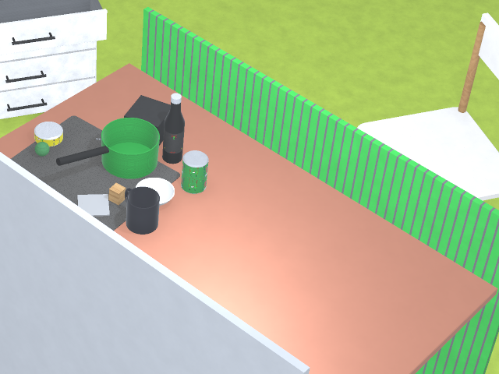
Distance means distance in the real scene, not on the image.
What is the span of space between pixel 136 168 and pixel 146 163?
0.033 m

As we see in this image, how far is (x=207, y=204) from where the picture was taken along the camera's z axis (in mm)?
3707

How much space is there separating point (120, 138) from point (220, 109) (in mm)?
394

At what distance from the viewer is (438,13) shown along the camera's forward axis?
569.1cm

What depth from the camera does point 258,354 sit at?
272.6cm

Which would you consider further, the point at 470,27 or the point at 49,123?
the point at 470,27

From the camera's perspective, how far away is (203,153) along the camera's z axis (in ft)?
12.148

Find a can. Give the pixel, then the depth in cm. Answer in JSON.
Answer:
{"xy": [194, 171], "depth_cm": 367.3}

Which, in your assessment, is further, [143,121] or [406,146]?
[406,146]

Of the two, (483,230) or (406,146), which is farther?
(406,146)

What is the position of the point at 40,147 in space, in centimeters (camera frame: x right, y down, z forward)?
(-61.0, -11.5, 376.6)

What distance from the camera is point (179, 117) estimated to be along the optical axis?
372.8 centimetres

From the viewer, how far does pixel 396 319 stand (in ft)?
11.274

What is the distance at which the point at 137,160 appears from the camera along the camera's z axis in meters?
3.713

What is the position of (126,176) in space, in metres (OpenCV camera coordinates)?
(-0.358, -0.031, 3.749)

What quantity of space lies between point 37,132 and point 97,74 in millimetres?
1355

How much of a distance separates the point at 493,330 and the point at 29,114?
6.762 feet

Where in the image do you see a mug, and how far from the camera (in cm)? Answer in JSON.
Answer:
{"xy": [142, 209], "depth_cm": 352.6}

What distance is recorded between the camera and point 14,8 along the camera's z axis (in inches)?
181.79
